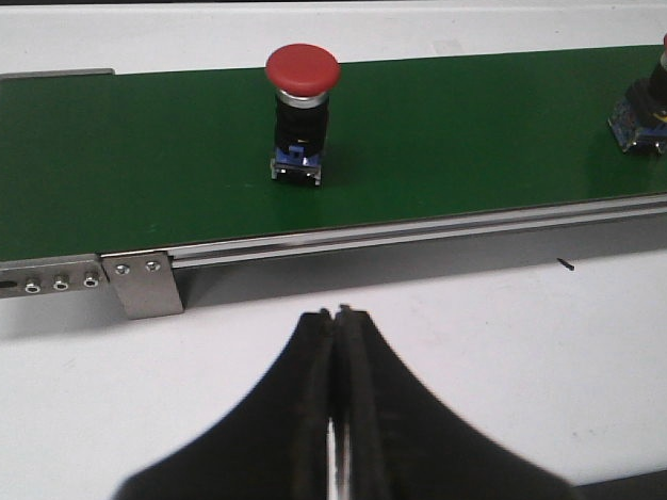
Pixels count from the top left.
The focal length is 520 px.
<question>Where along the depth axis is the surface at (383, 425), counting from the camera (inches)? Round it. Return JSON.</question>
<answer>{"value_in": 3}</answer>
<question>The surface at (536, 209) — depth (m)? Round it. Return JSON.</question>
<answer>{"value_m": 0.32}</answer>
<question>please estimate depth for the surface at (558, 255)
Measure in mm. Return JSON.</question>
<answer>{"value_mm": 391}</answer>
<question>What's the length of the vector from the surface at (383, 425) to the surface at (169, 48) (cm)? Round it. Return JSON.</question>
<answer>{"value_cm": 50}</answer>
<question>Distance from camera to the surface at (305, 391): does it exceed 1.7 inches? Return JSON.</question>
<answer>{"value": true}</answer>
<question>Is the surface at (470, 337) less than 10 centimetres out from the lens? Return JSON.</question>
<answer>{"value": false}</answer>
